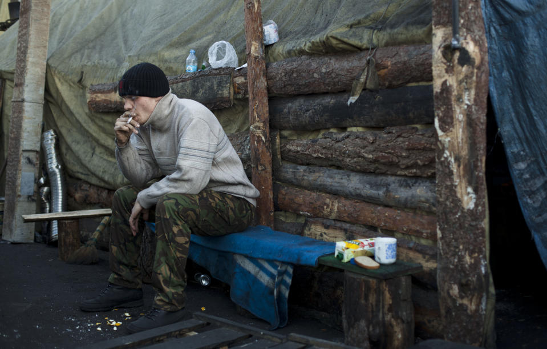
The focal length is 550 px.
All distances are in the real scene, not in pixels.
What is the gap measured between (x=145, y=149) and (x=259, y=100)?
92cm

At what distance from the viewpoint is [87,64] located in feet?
20.4

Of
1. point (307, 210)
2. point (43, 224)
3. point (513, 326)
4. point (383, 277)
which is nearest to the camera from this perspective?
point (383, 277)

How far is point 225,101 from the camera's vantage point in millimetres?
4621

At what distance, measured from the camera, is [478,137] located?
2.66 metres

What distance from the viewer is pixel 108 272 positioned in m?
4.94

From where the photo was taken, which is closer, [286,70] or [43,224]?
[286,70]

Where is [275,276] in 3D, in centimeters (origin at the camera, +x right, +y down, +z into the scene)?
(1, 61, 334)

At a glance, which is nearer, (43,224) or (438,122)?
(438,122)

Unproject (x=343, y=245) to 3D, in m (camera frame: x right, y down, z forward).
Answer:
(0.38, 0.39, 2.99)

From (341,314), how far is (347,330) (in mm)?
565

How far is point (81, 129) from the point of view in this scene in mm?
6281

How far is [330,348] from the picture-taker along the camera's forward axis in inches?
104

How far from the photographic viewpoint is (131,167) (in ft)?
12.7

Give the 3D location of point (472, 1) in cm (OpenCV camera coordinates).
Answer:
(95, -83, 264)

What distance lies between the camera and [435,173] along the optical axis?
3.21 m

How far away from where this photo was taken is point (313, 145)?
3.98m

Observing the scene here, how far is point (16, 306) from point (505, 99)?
3.41 meters

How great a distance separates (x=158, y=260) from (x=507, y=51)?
2.33 metres

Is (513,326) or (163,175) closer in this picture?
(513,326)

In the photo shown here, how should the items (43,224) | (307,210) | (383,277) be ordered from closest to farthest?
(383,277) → (307,210) → (43,224)

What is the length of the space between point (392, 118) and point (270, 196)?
1.16 meters

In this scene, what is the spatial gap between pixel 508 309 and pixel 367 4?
2293 millimetres
